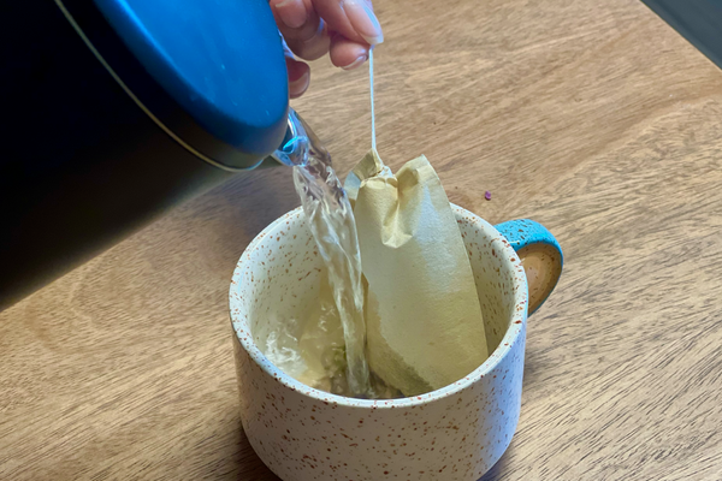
<question>How far into the scene is the tea bag, counting from the camera? Use centimetres. Roughly is fine. Say it as you would aloud.</question>
<answer>Thirty-five centimetres.</answer>
<question>Checking: how far is the mug rim from my camera right now? Use centimetres. Roughly is fine. Say it as you would aloud.</question>
<answer>Thirty centimetres.</answer>
<question>what depth is pixel x=673, y=307 at
Use centimetres. Roughly is fine. Say it as you would aloud.</question>
<answer>Forty centimetres.</answer>
<question>camera to the tea bag string distance pls
Use centimetres. Roughly is fine. Say it as you would aloud.</question>
<answer>Thirty-eight centimetres.</answer>
<question>I'd like the distance from the camera to the blue mug handle. Use centimetres. Roughly is fine. Say it as you would aloud.</question>
<answer>Thirty-six centimetres.</answer>
<question>Find the distance between pixel x=711, y=336 and the camera. Use centimetres. Roughly is fine. Say it as you would aloud.</question>
<answer>Thirty-nine centimetres.</answer>
